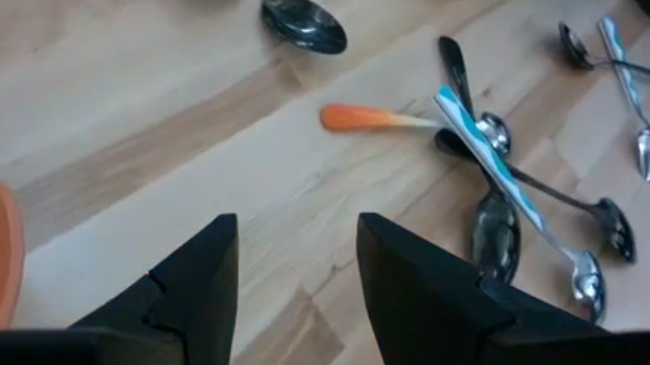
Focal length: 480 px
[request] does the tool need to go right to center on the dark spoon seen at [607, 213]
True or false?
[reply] true
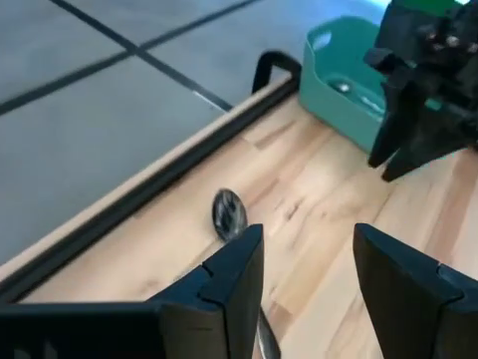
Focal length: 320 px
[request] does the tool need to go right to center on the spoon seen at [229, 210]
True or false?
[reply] false
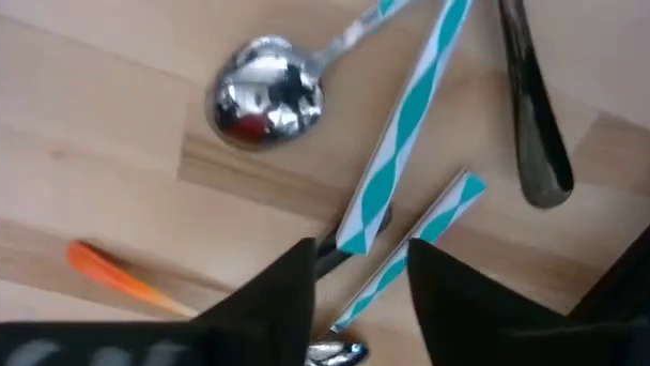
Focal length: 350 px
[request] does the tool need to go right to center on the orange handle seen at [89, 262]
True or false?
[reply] false
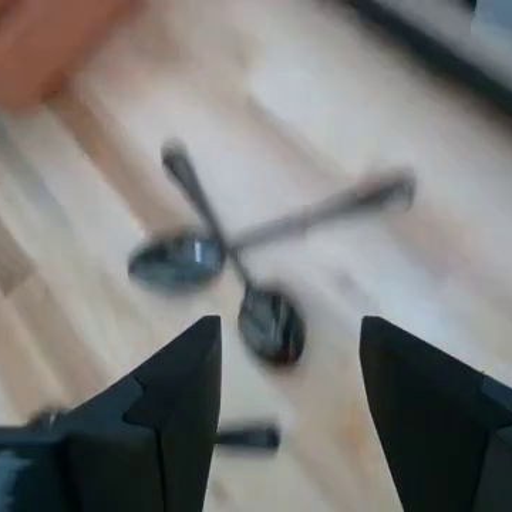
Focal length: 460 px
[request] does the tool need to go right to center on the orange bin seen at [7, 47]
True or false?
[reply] false
